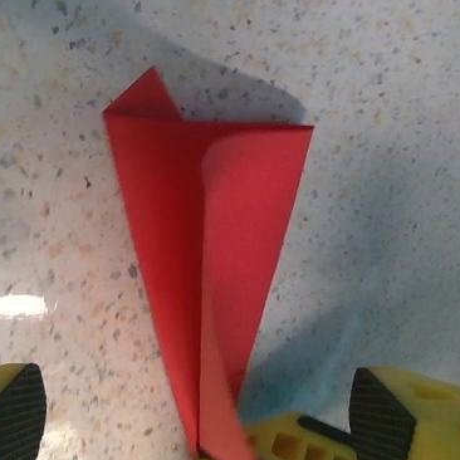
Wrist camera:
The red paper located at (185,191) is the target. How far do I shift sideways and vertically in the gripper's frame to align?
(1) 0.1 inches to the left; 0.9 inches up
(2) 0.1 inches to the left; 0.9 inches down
1
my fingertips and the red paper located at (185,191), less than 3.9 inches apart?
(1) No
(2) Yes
2
